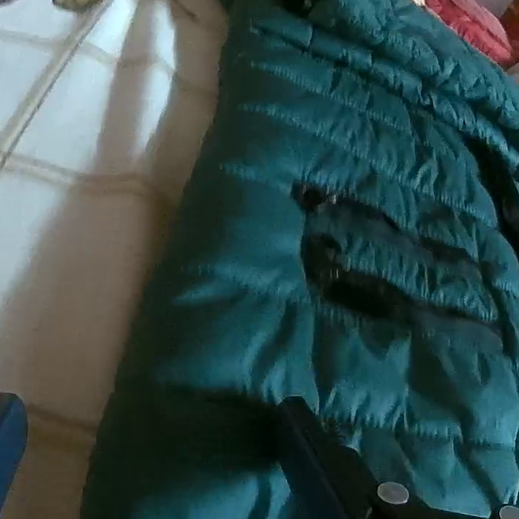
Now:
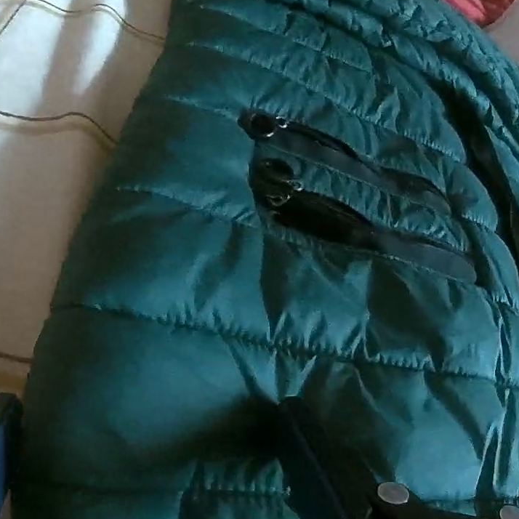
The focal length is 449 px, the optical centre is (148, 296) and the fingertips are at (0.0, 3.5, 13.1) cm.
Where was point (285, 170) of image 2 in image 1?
[333, 246]
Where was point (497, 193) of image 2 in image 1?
out of view
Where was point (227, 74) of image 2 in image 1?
[279, 143]
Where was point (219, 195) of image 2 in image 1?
[274, 274]
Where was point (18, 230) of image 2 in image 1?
[79, 296]
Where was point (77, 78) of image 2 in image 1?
[133, 136]
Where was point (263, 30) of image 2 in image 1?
[311, 92]
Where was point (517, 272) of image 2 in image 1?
out of view
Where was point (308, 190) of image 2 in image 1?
[354, 266]
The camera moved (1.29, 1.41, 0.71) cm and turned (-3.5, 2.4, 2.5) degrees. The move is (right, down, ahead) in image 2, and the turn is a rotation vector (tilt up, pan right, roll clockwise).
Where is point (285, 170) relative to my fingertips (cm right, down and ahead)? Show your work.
Same point in image 1: (333, 246)
Lens distortion: too large to triangulate
Depth ≈ 15.5 cm
Right of the camera ≈ 5.0 cm
Down from the camera ≈ -4.6 cm
From the fingertips = (right, down, depth) - fingertips = (5.0, -4.6, 15.5) - (0.0, 3.5, 13.1) = (5.0, -8.1, 2.4) cm
If I closed now, would that point be between the fingertips? no
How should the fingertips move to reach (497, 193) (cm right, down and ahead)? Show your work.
Same point in image 1: out of view, so can't triangulate
Depth ≈ 21.0 cm
Right of the camera ≈ 21.6 cm
Down from the camera ≈ -6.3 cm
From the fingertips = (right, down, depth) - fingertips = (21.6, -6.3, 21.0) - (0.0, 3.5, 13.1) = (21.6, -9.8, 7.9) cm
If I closed now, would that point be between the fingertips? no
